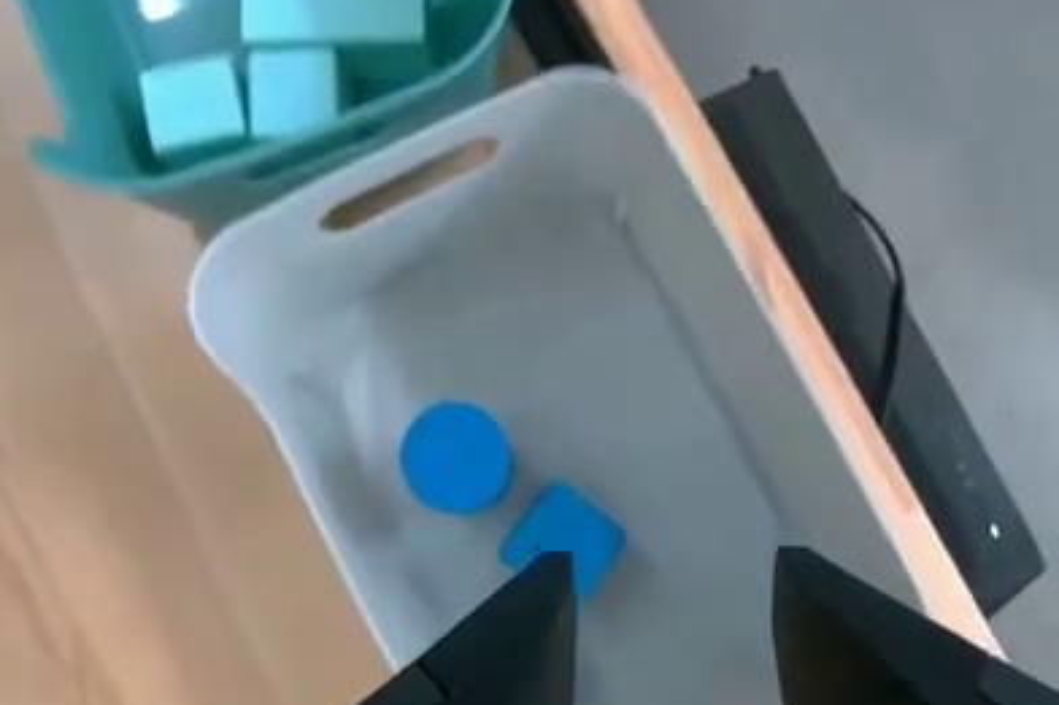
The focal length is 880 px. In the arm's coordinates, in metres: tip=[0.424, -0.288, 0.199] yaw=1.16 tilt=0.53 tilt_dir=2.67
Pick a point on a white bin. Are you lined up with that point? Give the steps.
White bin: at (528, 298)
Where the gripper would land: (611, 582)
Gap right in the picture: about -0.030 m
Gap up in the picture: about 0.102 m
Picture right, in the arm's axes = (cos(yaw), sin(yaw)) = (cos(1.16), sin(1.16)) = (0.399, 0.917)
Picture up, in the arm's axes = (-sin(yaw), cos(yaw)) = (-0.917, 0.399)
Move = gap right * picture right + gap up * picture up = -0.030 * (0.399, 0.917) + 0.102 * (-0.917, 0.399) = (-0.106, 0.013) m
Goal = tip + move = (0.424, -0.288) + (-0.106, 0.013) = (0.318, -0.275) m
Length of the move = sqrt((-0.106)^2 + 0.013^2) = 0.107 m
Lined up (within 0.02 m)? 0.107 >= 0.02, so no
